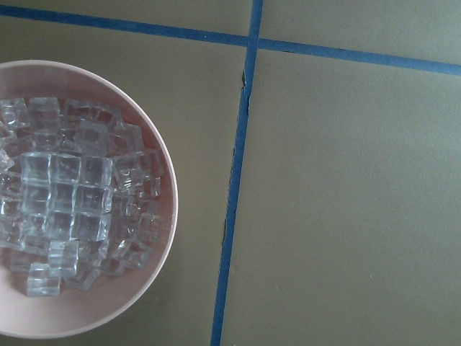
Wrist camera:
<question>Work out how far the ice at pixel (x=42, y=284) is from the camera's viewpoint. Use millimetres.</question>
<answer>282 millimetres.</answer>
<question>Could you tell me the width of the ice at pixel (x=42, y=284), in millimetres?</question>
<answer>That'd be about 27 millimetres.</answer>
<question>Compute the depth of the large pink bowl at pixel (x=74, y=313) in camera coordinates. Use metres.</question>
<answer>Roughly 0.27 metres from the viewpoint.</answer>
